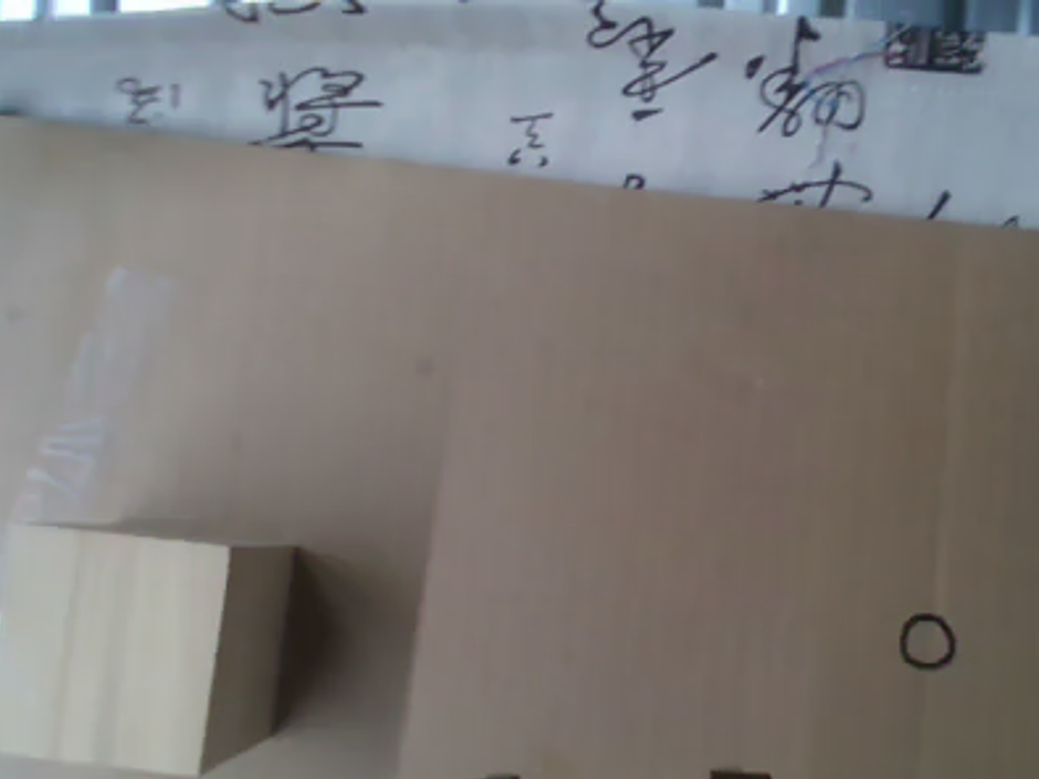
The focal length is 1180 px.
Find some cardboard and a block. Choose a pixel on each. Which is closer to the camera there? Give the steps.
Cardboard: pixel (798, 425), depth ≈ 36.8 cm
Block: pixel (143, 617), depth ≈ 31.9 cm
Comparison: 31.9 < 36.8
Closer to the camera: block
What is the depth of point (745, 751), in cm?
36.2
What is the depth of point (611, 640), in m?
0.37
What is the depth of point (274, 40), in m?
0.39
